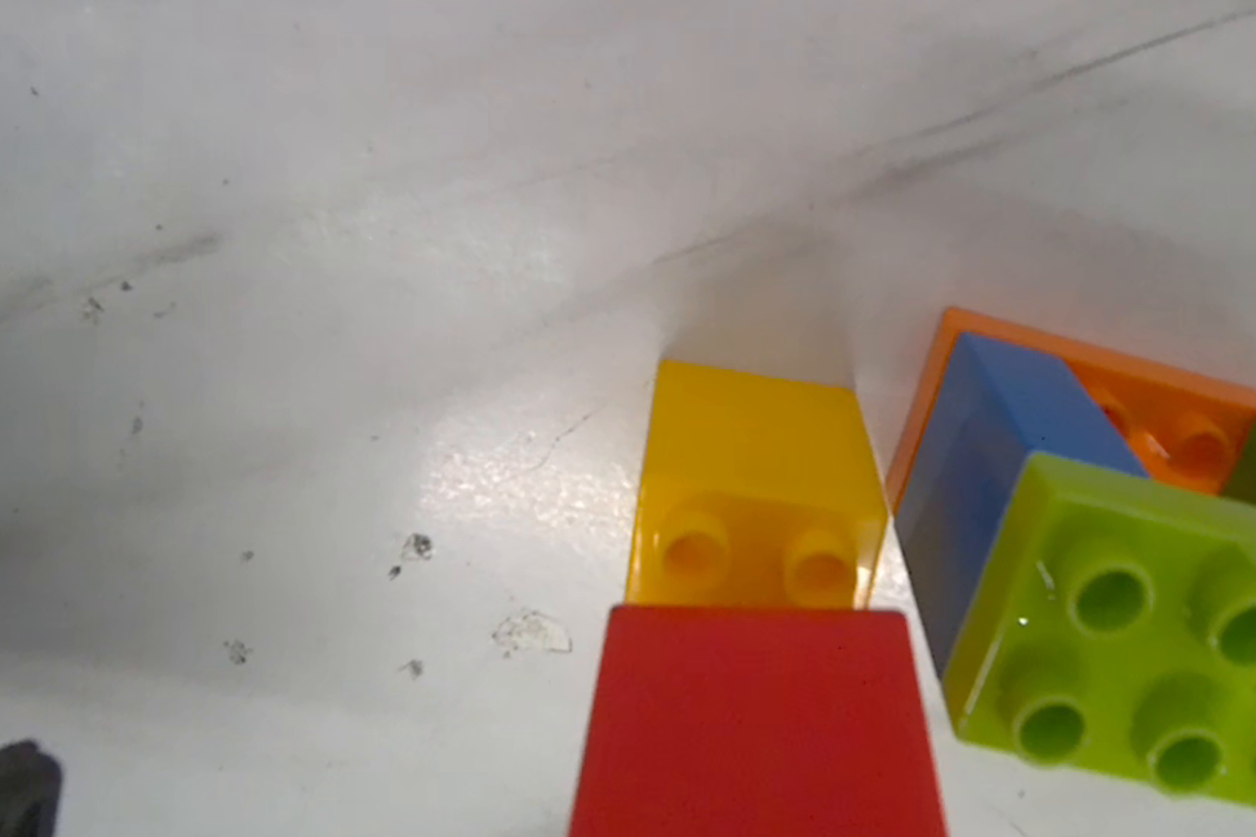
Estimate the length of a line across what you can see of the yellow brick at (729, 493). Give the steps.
Actual span ≈ 3.0 cm
Edge pixels: (641, 479), (886, 518)
Span in the image = sqrt((886 - 641)^2 + (518 - 479)^2) = 248 px
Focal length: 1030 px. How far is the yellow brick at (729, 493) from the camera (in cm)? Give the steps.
Depth = focal length * actual span / span in the image = 1030 * 3.0 / 248 = 12.5 cm
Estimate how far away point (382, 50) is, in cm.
14.3
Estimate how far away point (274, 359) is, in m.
0.160
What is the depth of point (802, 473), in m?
0.131
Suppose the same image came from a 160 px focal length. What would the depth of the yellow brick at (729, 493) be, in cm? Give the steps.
Depth = focal length * actual span / span in the image = 160 * 3.0 / 248 = 1.9 cm
